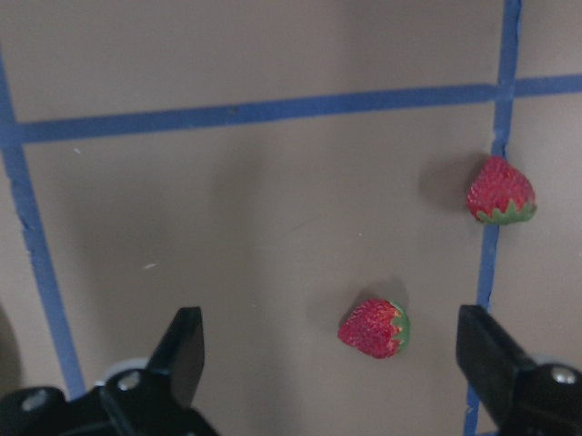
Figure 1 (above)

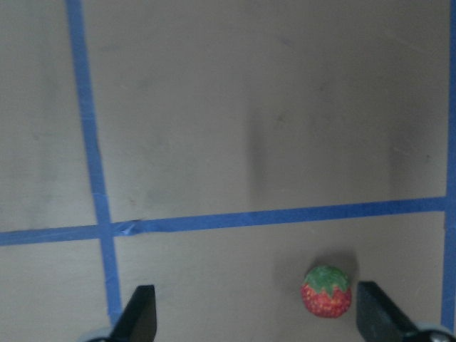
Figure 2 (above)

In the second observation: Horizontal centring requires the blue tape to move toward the right.
